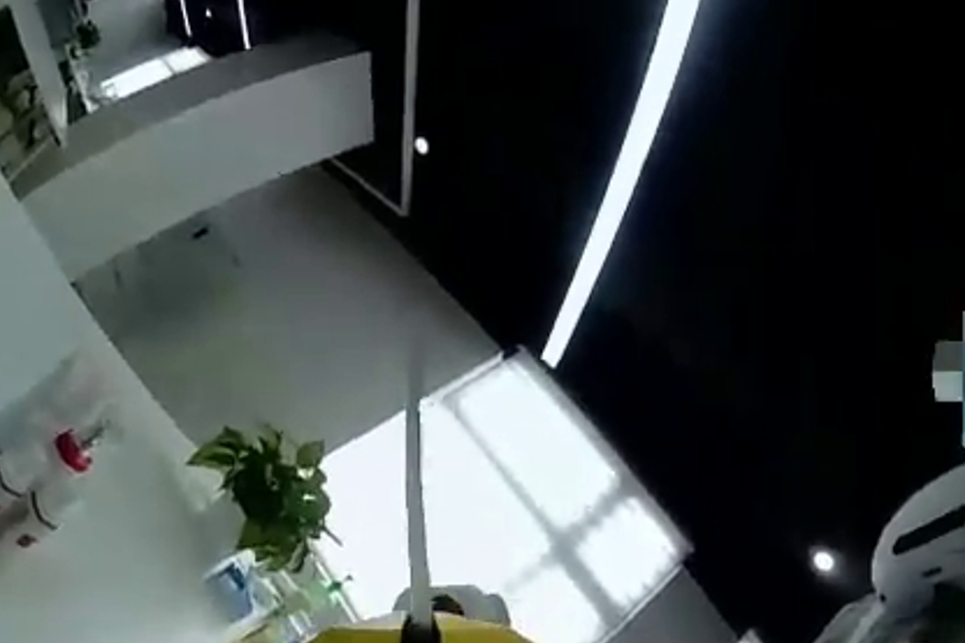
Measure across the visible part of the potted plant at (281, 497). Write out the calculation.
Real size ~ 31.4 cm
Edge pixels: (245, 435), (310, 545)
Apparent size = sqrt((310 - 245)**2 + (545 - 435)**2) = 128 px
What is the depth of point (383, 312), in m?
3.15
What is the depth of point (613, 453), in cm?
280.2
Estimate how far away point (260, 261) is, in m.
3.28
